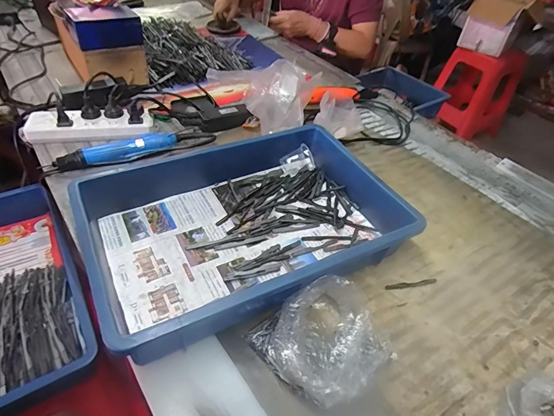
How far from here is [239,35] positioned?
1128 mm

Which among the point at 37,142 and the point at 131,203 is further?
the point at 37,142

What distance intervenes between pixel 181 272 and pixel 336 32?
0.99m

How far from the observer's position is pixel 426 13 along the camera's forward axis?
6.252 ft

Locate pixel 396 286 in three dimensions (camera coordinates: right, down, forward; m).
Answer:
(0.174, 0.114, 0.503)

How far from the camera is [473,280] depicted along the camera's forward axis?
20.74 inches

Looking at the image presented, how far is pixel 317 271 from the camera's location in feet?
1.37

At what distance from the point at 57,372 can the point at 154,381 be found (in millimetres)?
194

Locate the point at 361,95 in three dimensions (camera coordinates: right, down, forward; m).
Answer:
(0.213, -0.285, 0.878)

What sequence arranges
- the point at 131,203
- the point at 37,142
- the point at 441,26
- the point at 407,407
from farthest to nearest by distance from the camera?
the point at 441,26 → the point at 37,142 → the point at 131,203 → the point at 407,407

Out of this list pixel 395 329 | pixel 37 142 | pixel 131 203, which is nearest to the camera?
pixel 395 329

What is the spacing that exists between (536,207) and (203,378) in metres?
0.67

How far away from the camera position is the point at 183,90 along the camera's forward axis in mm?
873

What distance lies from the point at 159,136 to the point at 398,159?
1.603 ft

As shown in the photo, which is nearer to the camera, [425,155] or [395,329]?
[395,329]

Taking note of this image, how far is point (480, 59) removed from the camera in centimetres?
176.9

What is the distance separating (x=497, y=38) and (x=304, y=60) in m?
1.24

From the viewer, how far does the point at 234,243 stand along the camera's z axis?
1.700 ft

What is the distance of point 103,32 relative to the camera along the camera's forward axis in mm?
728

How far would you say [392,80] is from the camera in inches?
51.23

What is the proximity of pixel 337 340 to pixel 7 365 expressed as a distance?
45.4 centimetres

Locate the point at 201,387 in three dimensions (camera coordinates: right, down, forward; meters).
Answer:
(-0.081, 0.194, 0.375)

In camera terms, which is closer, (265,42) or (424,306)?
(424,306)
